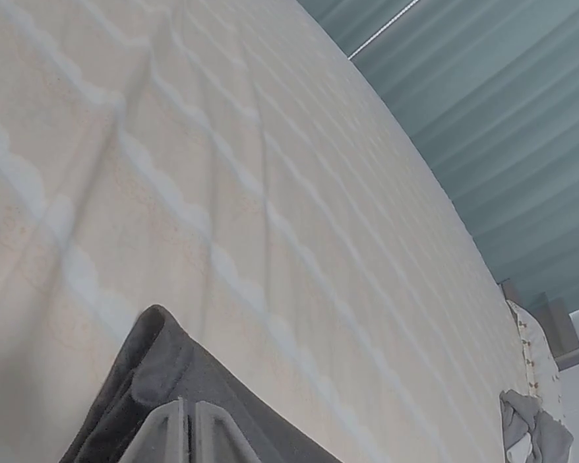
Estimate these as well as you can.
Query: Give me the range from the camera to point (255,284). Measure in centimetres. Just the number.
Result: 20.6
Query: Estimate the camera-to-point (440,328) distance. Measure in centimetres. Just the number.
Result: 46.1
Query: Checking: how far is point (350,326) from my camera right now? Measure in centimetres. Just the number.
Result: 27.3
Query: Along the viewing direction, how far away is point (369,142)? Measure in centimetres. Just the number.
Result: 63.4
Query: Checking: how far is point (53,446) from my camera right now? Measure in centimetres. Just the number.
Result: 8.5
